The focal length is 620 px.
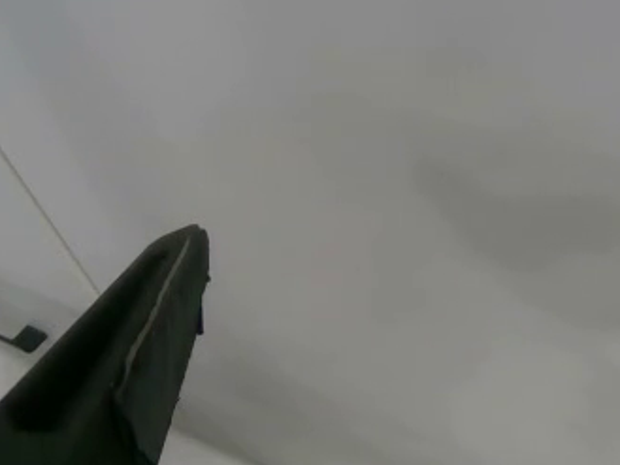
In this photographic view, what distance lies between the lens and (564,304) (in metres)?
0.242

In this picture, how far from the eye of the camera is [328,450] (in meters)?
0.503

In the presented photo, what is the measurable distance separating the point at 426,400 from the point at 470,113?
0.709 feet

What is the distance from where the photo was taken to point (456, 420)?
1.188 feet

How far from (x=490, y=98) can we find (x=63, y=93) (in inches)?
7.97

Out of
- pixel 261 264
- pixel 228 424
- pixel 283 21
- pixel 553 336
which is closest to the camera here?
pixel 283 21

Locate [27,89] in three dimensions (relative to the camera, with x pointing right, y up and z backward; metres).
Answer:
(-0.131, 0.067, -0.315)

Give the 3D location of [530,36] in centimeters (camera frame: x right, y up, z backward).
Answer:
(6.1, 5.5, -16.8)

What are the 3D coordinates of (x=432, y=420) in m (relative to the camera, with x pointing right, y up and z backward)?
(0.077, -0.119, -0.378)

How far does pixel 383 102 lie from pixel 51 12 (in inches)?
5.47

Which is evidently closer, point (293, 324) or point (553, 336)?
point (553, 336)

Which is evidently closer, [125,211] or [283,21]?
[283,21]

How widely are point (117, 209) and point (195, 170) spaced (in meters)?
0.090

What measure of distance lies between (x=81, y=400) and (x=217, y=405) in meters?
0.503

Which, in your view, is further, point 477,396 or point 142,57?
point 477,396

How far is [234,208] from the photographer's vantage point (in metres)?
0.309

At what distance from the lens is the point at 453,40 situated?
181mm

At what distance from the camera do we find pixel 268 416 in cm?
51.5

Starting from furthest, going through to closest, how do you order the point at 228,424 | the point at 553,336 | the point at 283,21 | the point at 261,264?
the point at 228,424
the point at 261,264
the point at 553,336
the point at 283,21

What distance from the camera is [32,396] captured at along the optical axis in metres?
0.083

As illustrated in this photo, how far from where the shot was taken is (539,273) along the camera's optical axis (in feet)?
0.778

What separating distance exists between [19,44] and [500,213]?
0.216 meters

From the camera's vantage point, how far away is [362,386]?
1.277 feet
